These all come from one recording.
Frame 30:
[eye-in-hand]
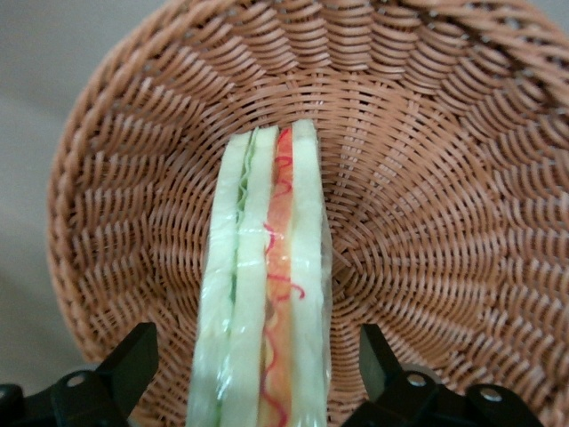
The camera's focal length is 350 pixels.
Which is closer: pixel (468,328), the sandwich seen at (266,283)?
the sandwich seen at (266,283)
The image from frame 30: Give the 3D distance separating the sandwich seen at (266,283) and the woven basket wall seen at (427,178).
approximately 11.2 cm
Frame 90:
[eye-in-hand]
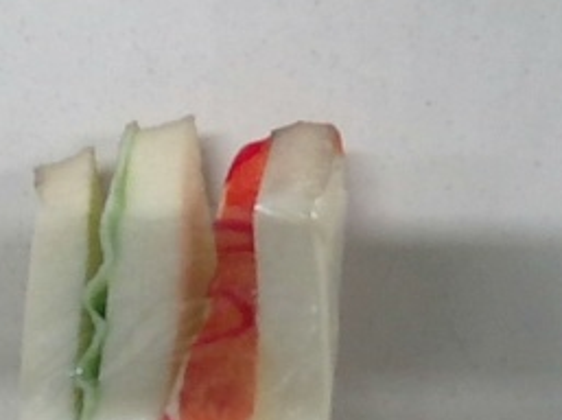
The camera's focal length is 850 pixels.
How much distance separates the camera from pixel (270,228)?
approximately 12.9 cm
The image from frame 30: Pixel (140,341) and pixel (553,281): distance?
approximately 20.1 cm
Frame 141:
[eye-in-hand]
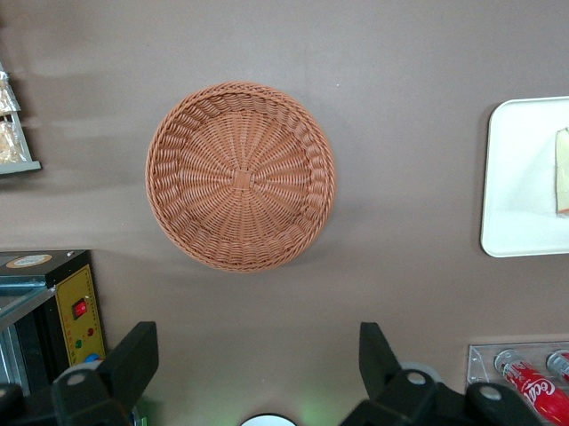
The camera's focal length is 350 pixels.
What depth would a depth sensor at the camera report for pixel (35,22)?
approximately 53.1 cm
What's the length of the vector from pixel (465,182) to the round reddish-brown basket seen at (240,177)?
approximately 38.0 cm
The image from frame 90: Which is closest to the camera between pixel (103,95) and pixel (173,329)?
pixel (173,329)
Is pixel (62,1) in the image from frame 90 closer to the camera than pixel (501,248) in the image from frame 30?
yes
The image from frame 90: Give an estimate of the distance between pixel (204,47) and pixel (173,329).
approximately 7.1 cm
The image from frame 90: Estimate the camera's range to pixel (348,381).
approximately 17.8 cm
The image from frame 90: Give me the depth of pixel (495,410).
approximately 18.1 cm
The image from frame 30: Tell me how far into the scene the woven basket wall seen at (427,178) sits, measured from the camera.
approximately 19.0 cm
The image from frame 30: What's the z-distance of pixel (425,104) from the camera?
approximately 18.3 cm
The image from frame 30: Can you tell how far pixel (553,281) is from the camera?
approximately 17.9 cm
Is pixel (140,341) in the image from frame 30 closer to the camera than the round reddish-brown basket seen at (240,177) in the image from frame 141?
yes
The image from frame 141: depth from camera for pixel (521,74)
approximately 54.3 cm
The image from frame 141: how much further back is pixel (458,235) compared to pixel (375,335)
approximately 47.4 cm
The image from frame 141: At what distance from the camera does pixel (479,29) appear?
approximately 52.9 cm
